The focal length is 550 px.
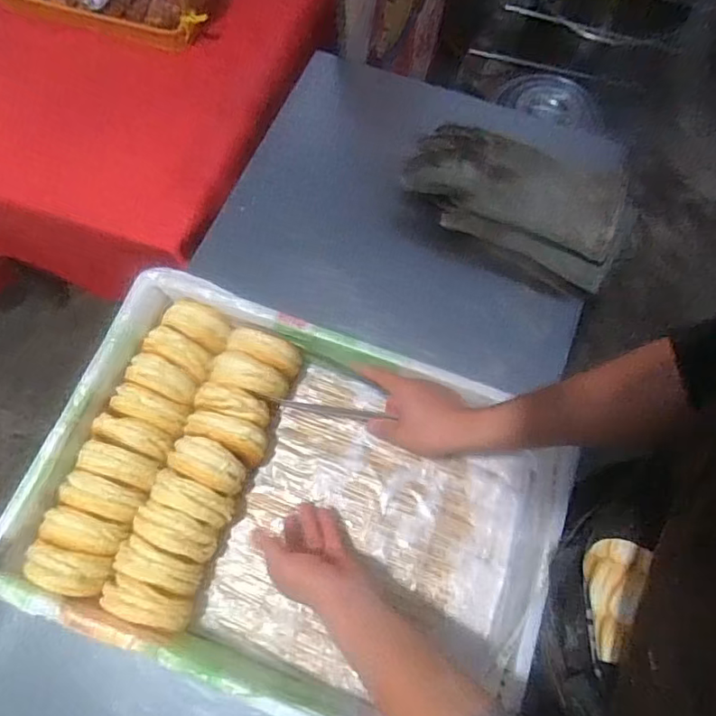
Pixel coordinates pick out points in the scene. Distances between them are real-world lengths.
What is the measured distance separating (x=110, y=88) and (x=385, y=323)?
792 millimetres

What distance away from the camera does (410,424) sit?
23.70 inches

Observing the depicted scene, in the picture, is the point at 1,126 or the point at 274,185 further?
the point at 1,126

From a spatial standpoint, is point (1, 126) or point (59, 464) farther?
point (1, 126)

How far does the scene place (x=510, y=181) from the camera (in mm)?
822

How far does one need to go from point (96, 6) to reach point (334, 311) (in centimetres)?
88.2

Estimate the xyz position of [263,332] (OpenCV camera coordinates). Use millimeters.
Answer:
(-125, -33, 719)

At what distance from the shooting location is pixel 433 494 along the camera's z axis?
733mm

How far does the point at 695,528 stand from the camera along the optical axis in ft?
0.985

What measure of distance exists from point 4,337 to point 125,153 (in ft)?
3.064

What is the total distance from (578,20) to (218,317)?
158.6cm

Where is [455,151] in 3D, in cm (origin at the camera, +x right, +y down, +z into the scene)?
(15.2, -32.3, 85.6)

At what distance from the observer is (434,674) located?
0.468 m

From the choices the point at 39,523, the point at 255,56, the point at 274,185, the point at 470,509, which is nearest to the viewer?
the point at 39,523

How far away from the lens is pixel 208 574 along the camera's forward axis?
0.679 metres

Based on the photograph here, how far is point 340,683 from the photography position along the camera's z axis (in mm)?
653

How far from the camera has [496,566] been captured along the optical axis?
0.702m

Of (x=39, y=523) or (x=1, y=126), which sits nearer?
(x=39, y=523)

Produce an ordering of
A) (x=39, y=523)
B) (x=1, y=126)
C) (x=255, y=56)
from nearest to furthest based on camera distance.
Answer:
1. (x=39, y=523)
2. (x=1, y=126)
3. (x=255, y=56)

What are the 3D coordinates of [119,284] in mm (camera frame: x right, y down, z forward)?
(-535, -164, 1227)

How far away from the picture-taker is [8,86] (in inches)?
44.60

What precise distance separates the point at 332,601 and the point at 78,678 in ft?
1.240

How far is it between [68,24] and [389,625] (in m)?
1.324
